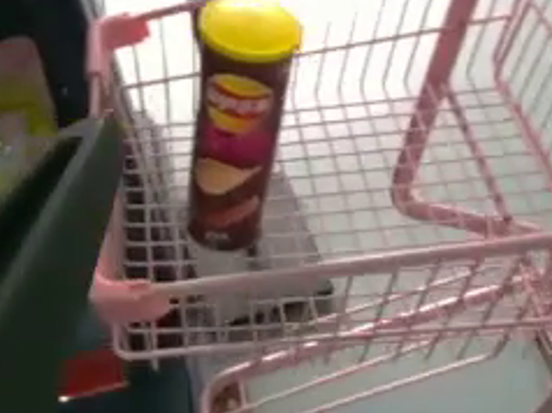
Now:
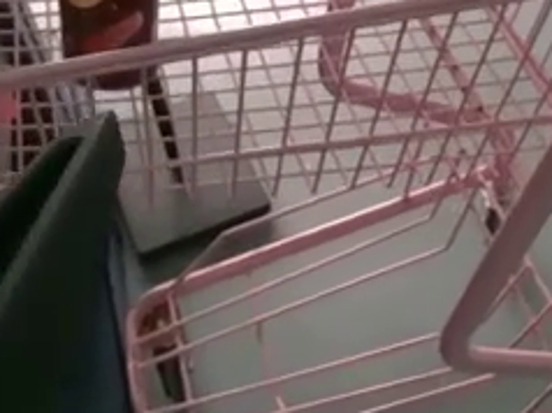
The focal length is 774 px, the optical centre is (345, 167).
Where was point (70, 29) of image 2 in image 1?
[197, 204]
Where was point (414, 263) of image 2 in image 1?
[464, 357]
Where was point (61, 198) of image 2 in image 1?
on the gripper
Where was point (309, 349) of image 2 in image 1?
out of view
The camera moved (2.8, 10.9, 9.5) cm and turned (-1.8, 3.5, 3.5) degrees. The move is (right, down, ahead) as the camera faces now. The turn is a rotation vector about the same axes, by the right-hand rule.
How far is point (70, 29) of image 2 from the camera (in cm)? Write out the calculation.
Same point in image 1: (197, 204)
Lens distortion: small
Corrected for the turn = (197, 204) rotated by (1.8, -3.5, -3.5) degrees = (149, 191)
Shift in y = 191 - 29 = 162 px
Pixels from centre = 191 - 167 = 24 px
Depth = (focal length * move down - pixels from centre * move ahead) / shift = (774 * 10.9 - 24 * 9.5) / 162 = (8436.6 - 228) / 162 = 8208.6 / 162 = 50.7 cm
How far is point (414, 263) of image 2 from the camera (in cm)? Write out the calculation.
Same point in image 1: (464, 357)
Lens distortion: small
Corrected for the turn = (464, 357) rotated by (1.8, -3.5, -3.5) degrees = (426, 324)
Shift in y = 324 - 263 = 61 px
Pixels from centre = 324 - 167 = 157 px
Depth = (focal length * move down - pixels from centre * move ahead) / shift = (774 * 10.9 - 157 * 9.5) / 61 = (8436.6 - 1491.5) / 61 = 6945.1 / 61 = 113.9 cm
